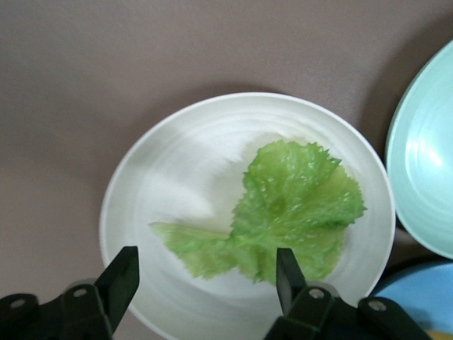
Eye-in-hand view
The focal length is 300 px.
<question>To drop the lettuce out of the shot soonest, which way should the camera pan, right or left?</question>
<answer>left</answer>
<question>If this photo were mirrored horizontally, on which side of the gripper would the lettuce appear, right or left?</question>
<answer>left</answer>
